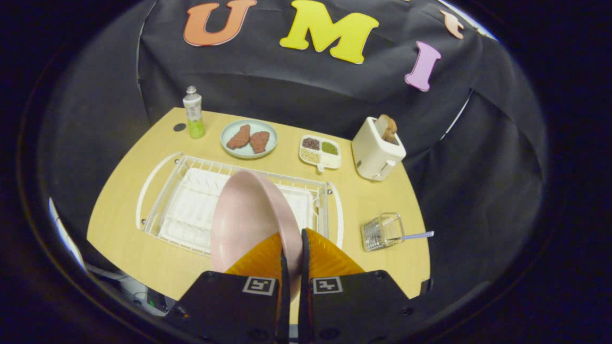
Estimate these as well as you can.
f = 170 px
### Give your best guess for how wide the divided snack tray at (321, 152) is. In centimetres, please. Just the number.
16.6

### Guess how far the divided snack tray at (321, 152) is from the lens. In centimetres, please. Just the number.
63.9

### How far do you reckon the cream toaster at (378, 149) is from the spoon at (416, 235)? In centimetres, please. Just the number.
32.8

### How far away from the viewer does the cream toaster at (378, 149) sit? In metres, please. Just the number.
0.505

